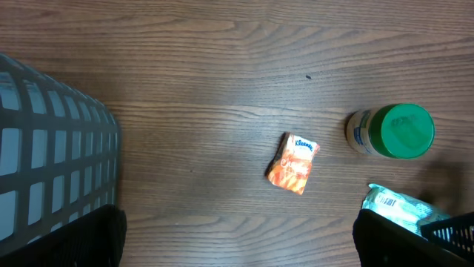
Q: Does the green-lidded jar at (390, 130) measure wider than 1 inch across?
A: yes
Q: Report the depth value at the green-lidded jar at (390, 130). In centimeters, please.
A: 28 centimeters
